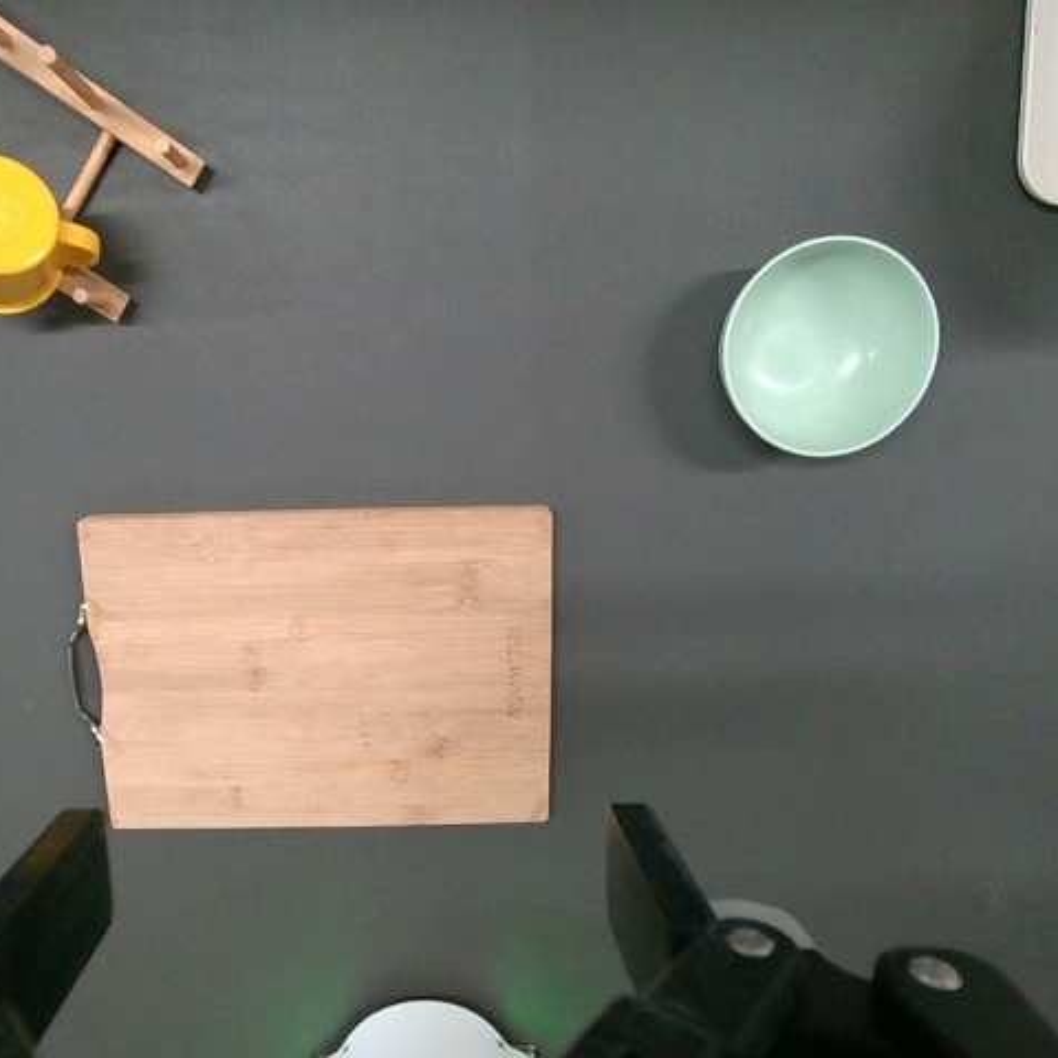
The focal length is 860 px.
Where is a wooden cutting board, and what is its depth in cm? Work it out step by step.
Location: (311, 666)
Edges: (100, 672), (550, 664)
Size in pixels = sqrt((550 - 100)^2 + (672 - 664)^2) = 450 px
Physical size ≈ 32.6 cm
Depth = focal length * physical size / size in pixels = 860 * 32.6 / 450 = 62.3 cm
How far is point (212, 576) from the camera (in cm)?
60.3
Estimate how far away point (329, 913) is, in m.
0.670
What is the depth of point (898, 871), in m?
0.660
